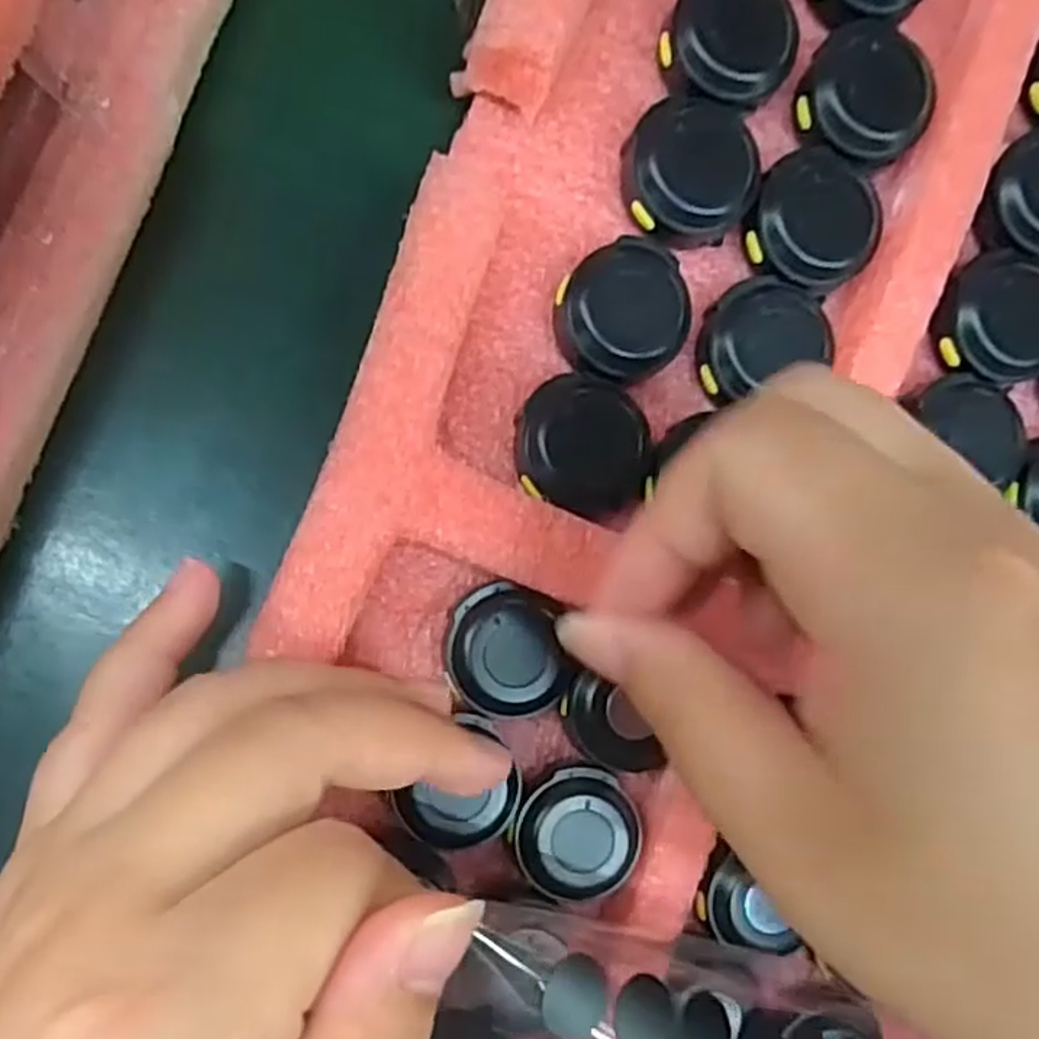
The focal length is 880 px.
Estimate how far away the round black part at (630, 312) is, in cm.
20.2
